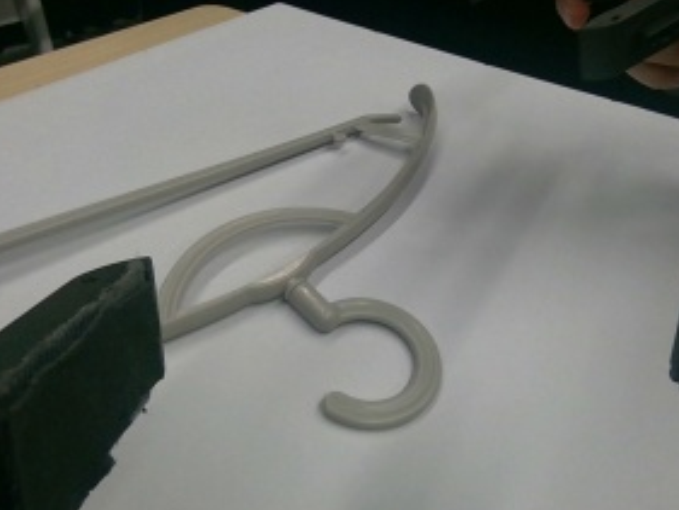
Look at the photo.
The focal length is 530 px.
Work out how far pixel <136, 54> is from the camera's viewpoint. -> roughly 46.1 cm
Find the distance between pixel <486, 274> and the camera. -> roughly 29.0 cm
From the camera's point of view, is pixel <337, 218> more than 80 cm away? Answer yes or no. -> no
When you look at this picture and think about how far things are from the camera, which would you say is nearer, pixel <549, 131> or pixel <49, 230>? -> pixel <49, 230>
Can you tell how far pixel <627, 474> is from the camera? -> roughly 20.8 cm
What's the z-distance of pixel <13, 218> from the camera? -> roughly 29.3 cm
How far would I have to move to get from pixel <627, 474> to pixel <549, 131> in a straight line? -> roughly 29.5 cm
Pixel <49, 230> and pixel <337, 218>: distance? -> roughly 15.4 cm
